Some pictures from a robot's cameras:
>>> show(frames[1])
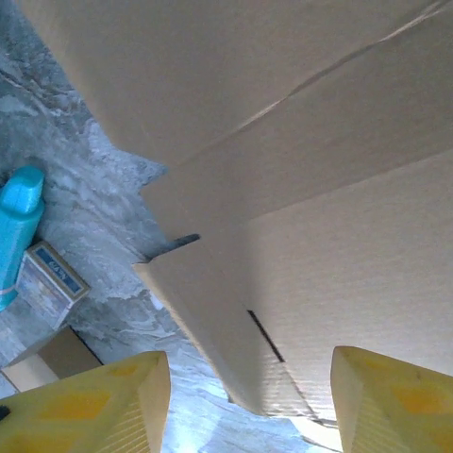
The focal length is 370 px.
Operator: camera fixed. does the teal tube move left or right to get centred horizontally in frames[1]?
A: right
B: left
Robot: A
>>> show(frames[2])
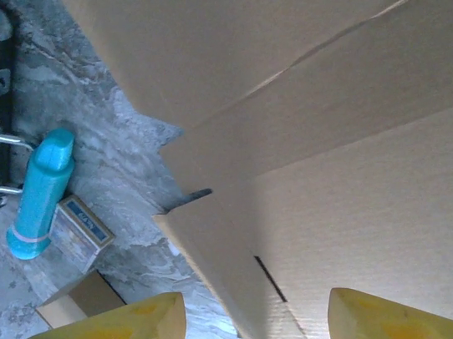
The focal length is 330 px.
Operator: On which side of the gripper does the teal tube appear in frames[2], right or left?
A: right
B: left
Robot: B
